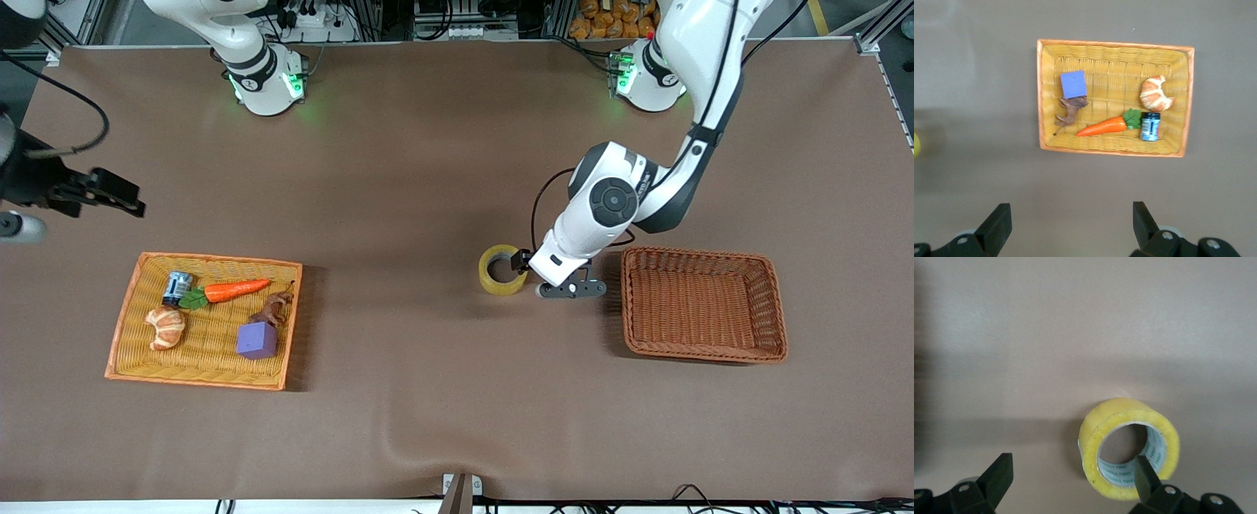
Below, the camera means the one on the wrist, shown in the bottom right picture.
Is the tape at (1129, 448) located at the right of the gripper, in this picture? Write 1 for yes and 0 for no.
1
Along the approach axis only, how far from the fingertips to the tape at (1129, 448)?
10.6 centimetres.
